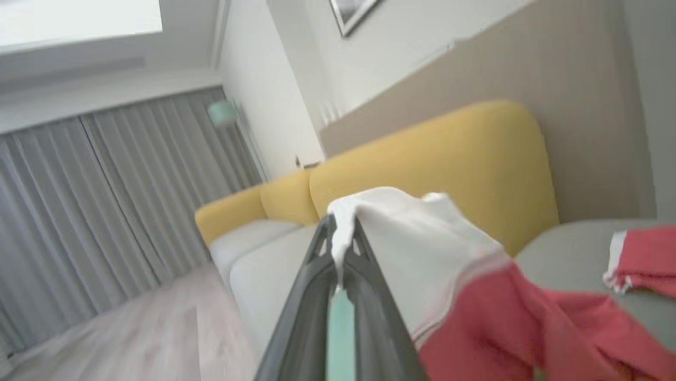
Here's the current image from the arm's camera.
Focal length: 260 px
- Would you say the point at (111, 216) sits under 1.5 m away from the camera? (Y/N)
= N
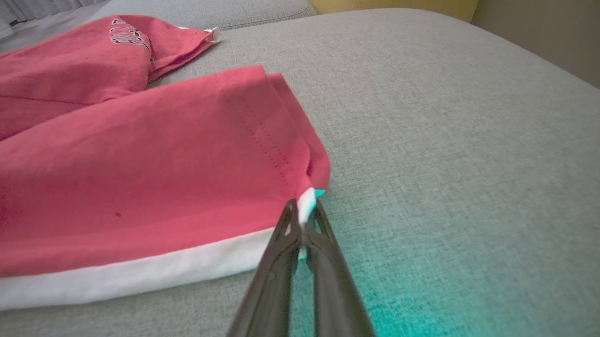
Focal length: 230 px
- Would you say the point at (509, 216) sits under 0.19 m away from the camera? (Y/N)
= Y
